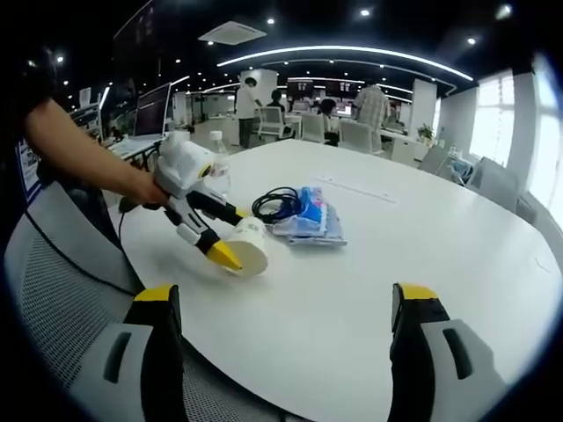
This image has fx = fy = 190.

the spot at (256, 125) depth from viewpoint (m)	3.42
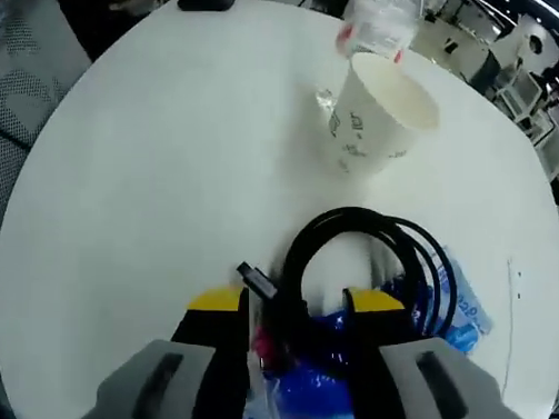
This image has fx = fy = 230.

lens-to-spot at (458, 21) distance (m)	2.58
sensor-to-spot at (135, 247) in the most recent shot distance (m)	0.13
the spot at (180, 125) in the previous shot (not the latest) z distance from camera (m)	4.76
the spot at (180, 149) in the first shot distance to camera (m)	0.20
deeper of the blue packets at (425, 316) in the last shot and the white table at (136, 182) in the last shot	white table
